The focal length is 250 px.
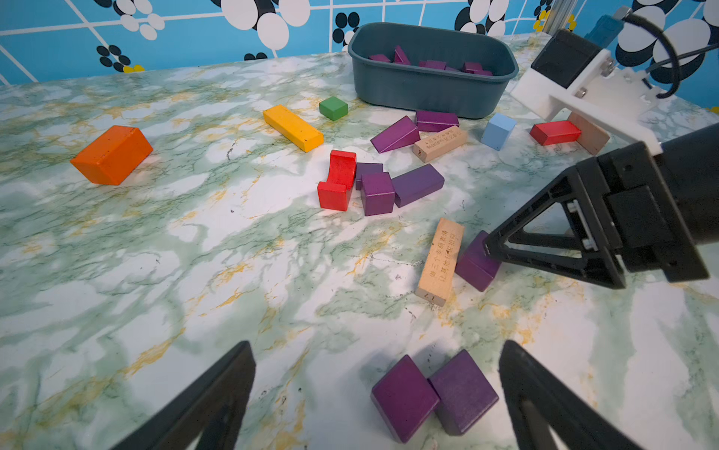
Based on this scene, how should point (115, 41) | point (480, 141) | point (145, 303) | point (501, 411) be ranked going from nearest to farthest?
1. point (501, 411)
2. point (145, 303)
3. point (480, 141)
4. point (115, 41)

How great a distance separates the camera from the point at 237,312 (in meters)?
0.20

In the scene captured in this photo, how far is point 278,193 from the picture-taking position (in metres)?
0.28

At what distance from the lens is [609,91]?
159mm

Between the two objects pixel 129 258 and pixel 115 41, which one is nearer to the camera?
pixel 129 258

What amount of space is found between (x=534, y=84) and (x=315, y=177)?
0.717ft

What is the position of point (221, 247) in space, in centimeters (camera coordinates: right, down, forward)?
(-13.8, 3.1, 23.2)

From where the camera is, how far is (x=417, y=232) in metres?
0.25

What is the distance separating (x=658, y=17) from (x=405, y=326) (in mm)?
813

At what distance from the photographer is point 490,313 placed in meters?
0.21

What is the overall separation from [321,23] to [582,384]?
0.60m

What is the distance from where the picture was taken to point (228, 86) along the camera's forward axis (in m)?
0.41

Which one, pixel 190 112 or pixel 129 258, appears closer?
pixel 129 258

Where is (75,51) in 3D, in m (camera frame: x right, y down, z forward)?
(-0.454, -0.226, 0.384)

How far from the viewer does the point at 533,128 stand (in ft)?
1.21

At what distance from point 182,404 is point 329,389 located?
12.9 centimetres

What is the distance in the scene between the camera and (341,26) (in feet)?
1.66

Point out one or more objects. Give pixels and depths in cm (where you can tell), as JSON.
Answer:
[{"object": "dark teal-grey plastic storage bin", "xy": [428, 93], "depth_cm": 35.9}, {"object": "red arch block", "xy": [338, 179]}]
